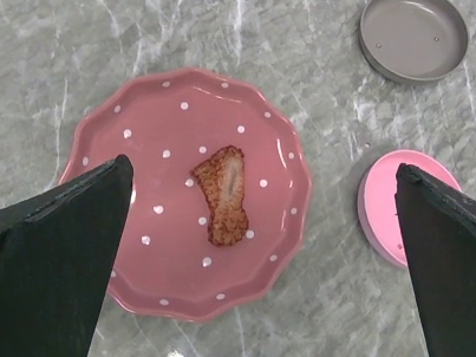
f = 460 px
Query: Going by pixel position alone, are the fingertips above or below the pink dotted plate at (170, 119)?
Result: Below
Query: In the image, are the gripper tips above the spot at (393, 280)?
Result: Yes
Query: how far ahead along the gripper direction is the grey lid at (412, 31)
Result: Approx. 301 millimeters
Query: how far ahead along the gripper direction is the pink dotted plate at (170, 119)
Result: Approx. 160 millimeters
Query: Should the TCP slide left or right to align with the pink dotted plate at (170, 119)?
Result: Left
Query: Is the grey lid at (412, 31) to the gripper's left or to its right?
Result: Right
